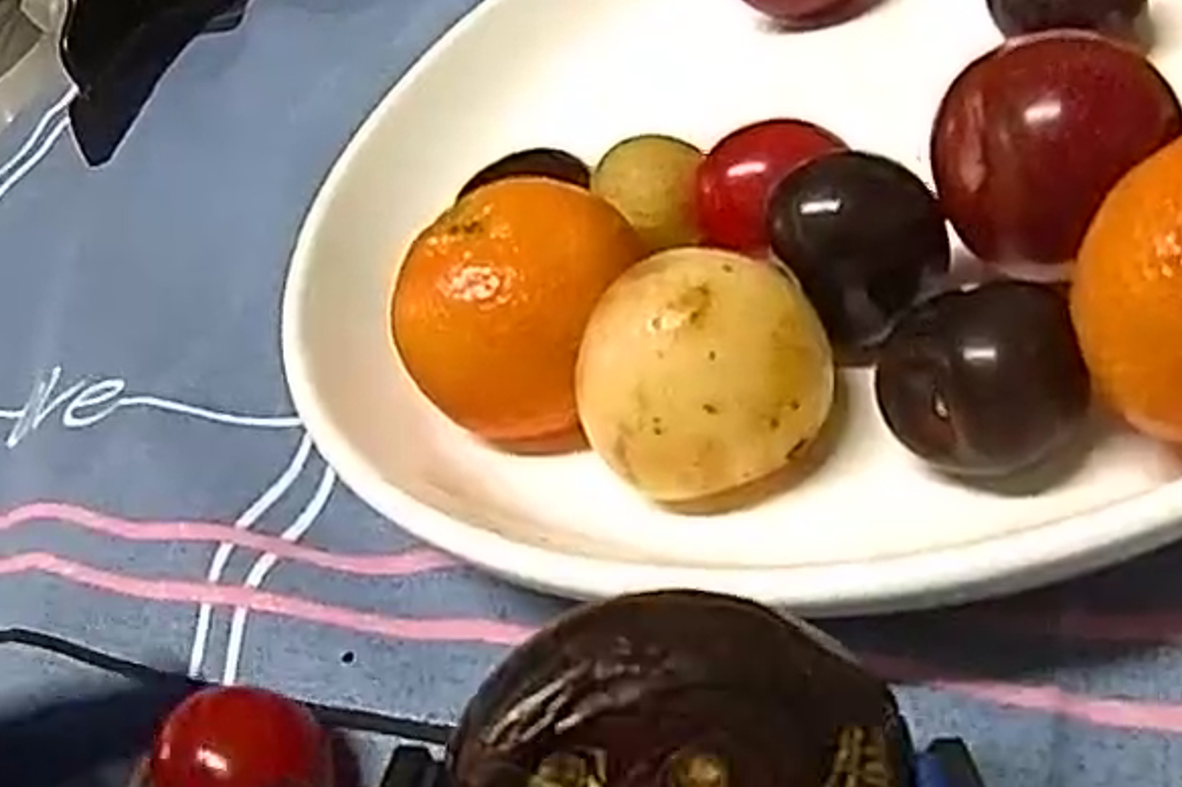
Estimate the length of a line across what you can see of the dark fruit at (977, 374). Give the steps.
Physical size ≈ 2.6 cm
Opposite edges: (956, 292), (1004, 473)
Size in the image = √((1004 - 956)² + (473 - 292)²) = 187 px
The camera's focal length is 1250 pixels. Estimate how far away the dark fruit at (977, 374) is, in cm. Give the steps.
Depth = focal length · physical size / size in the image = 1250 · 2.6 / 187 = 17.4 cm
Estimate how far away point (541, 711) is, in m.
0.111
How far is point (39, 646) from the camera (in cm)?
25.8
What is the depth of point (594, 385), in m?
0.183
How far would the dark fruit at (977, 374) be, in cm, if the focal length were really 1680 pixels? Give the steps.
Depth = focal length · physical size / size in the image = 1680 · 2.6 / 187 = 23.4 cm
